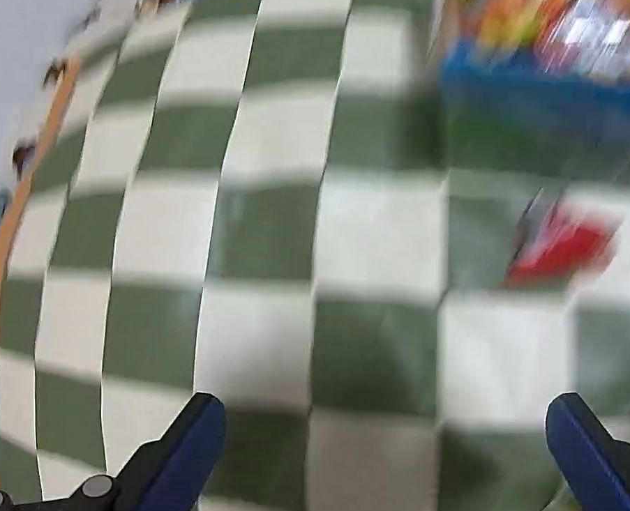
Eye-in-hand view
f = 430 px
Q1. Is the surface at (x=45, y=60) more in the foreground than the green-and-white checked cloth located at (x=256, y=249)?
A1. no

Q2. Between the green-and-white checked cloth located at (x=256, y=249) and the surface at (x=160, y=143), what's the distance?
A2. Measured in 3D, the distance from the green-and-white checked cloth located at (x=256, y=249) to the surface at (x=160, y=143) is 12.2 cm.

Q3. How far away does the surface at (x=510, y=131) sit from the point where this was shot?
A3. From the lens, the surface at (x=510, y=131) is about 19.3 cm away.

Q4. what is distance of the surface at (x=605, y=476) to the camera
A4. The surface at (x=605, y=476) lies at roughly 6.3 cm from the camera.

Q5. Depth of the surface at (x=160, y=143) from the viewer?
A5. Seen from the camera, the surface at (x=160, y=143) lies at a depth of 30.3 cm.

